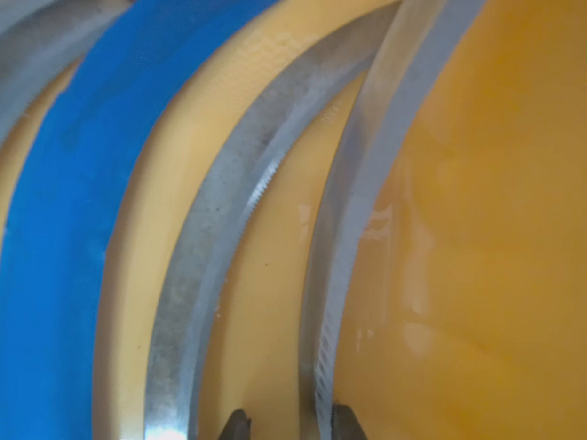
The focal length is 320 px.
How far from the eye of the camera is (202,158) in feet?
0.273

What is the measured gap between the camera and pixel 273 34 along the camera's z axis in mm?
87

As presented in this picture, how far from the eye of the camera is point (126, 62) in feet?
0.247

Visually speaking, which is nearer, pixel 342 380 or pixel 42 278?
pixel 42 278

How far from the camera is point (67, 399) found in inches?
2.92

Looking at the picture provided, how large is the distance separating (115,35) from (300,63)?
0.047 meters

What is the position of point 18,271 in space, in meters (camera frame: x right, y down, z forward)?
(-0.067, 0.012, 0.068)

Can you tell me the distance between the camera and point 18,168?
69 millimetres

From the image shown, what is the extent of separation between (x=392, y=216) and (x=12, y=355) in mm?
108

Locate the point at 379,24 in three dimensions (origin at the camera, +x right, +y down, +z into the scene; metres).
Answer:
(0.023, -0.049, 0.093)

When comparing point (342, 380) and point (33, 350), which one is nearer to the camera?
point (33, 350)

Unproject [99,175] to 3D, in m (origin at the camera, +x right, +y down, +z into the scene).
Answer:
(-0.049, -0.010, 0.074)

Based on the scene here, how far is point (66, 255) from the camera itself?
0.072m

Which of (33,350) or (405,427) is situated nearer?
(33,350)

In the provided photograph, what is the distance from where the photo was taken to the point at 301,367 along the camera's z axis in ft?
0.303

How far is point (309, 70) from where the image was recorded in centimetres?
8.9

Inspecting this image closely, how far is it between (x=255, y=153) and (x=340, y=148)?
0.022m

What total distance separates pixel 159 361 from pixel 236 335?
2.3 centimetres

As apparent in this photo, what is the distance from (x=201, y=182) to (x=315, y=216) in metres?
0.033

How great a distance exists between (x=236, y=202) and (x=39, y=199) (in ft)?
0.157

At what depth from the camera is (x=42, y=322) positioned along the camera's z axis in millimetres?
71
